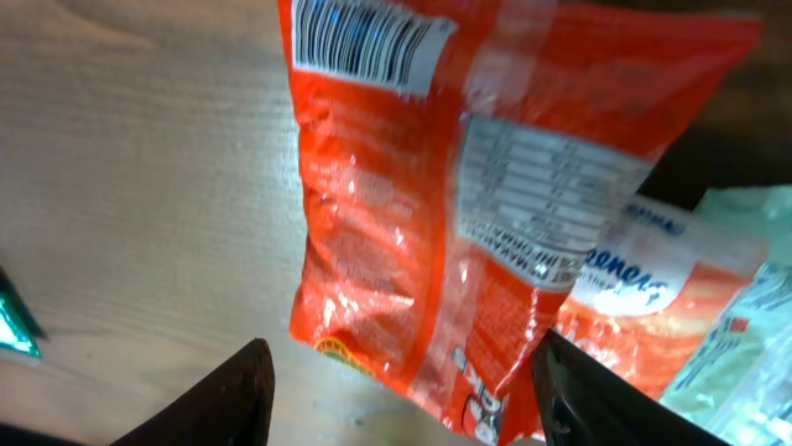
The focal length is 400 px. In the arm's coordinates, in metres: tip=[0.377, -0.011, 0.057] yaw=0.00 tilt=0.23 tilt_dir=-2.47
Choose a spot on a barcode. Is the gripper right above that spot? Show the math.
Barcode: at (364, 42)
Spot straight below the gripper: (425, 216)
Gap right in the picture ≈ -0.013 m
Gap up in the picture ≈ 0.065 m
Picture right, in the arm's axes = (cos(yaw), sin(yaw)) = (cos(0.00), sin(0.00)) = (1.000, 0.000)
Picture up, in the arm's axes = (-sin(yaw), cos(yaw)) = (0.000, 1.000)
Move = gap right * picture right + gap up * picture up = -0.013 * (1.000, 0.000) + 0.065 * (0.000, 1.000) = (-0.013, 0.065) m
Target = tip + move = (0.377, -0.011) + (-0.013, 0.065) = (0.364, 0.054) m
Length of the move = sqrt((-0.013)^2 + 0.065^2) = 0.066 m
Lined up (within 0.02 m)? 0.066 >= 0.02, so no
